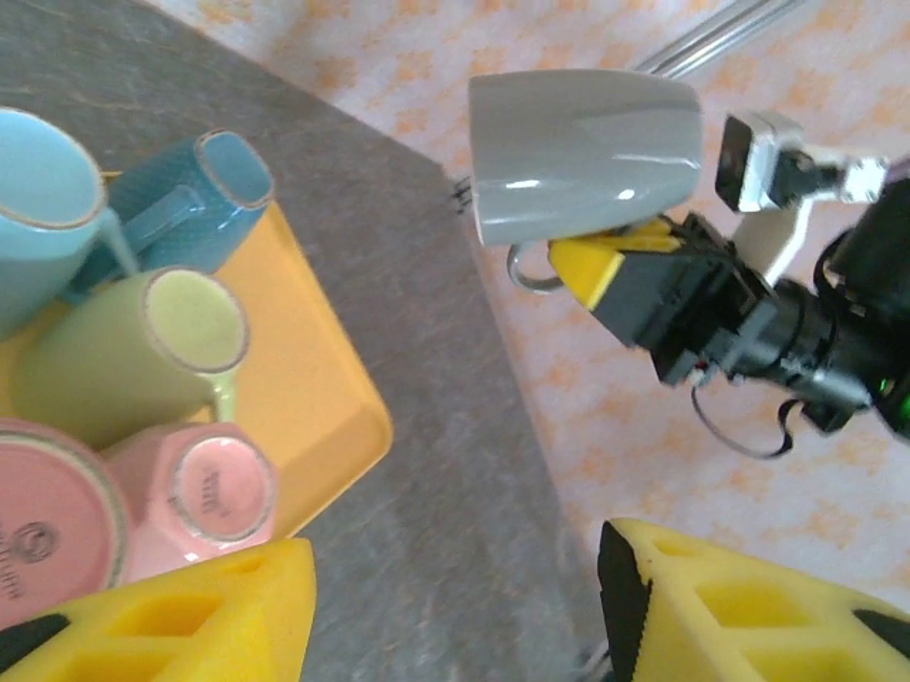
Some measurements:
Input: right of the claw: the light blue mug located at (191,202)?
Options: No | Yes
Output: No
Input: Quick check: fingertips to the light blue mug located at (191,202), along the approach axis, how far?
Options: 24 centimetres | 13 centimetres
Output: 24 centimetres
